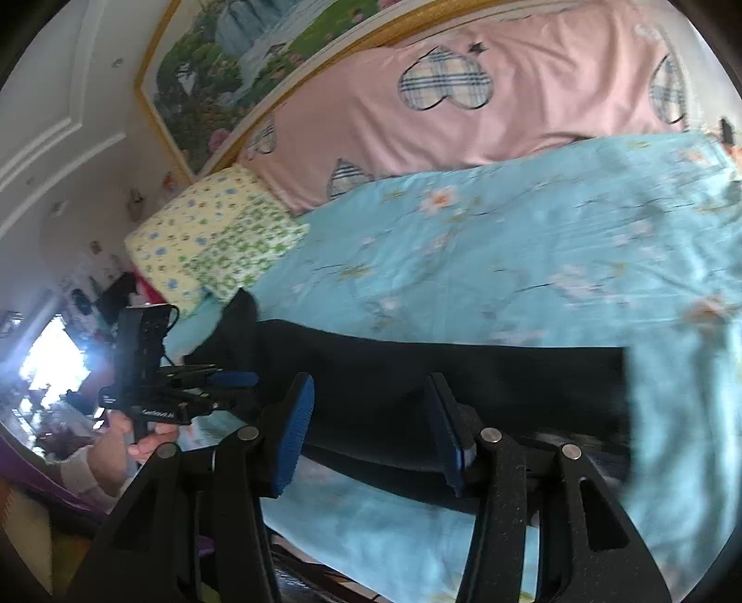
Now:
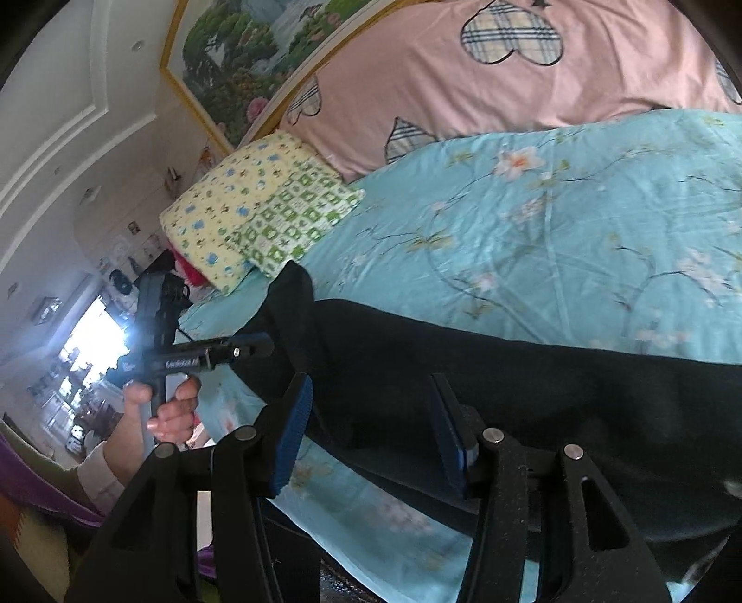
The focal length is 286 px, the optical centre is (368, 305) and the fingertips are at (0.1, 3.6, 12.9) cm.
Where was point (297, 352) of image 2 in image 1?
[244, 365]
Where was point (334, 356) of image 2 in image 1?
[273, 366]
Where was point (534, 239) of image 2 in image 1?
[435, 267]
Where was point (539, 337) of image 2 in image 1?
[419, 341]
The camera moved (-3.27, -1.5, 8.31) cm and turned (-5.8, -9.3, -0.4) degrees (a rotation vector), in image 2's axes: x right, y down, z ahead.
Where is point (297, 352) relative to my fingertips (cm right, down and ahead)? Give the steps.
Match in image 1: (244, 365)
Lens distortion: too large to triangulate
Depth ≈ 32.0 cm
Right of the camera ≈ -8.2 cm
Down from the camera ≈ 5.5 cm
From the fingertips = (right, down, depth) - fingertips = (-8.2, 5.5, 32.0) - (0.1, 3.6, 12.9) = (-8.3, 1.9, 19.1) cm
Between the fingers? no
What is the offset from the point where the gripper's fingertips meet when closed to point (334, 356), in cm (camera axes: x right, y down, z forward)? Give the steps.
Match in image 1: (273, 366)
Lens distortion: too large to triangulate
Depth ≈ 27.9 cm
Right of the camera ≈ -3.4 cm
Down from the camera ≈ 5.1 cm
From the fingertips = (right, down, depth) - fingertips = (-3.4, 5.1, 27.9) - (0.1, 3.6, 12.9) = (-3.5, 1.5, 15.0) cm
Between the fingers? no
